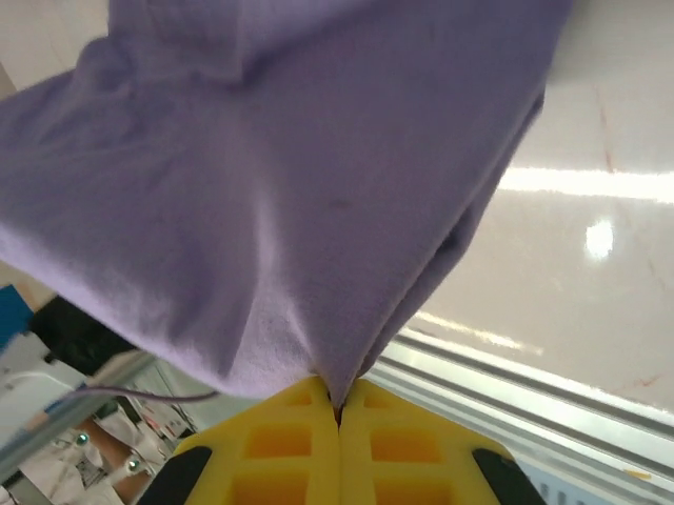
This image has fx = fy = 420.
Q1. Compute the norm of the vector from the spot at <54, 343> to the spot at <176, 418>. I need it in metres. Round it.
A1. Around 0.69m.

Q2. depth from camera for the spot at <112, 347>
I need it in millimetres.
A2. Around 432mm.

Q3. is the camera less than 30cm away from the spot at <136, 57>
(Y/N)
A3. Y.

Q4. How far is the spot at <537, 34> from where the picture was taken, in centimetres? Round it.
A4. Around 14cm.

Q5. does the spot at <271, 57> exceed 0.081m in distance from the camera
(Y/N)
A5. Y.

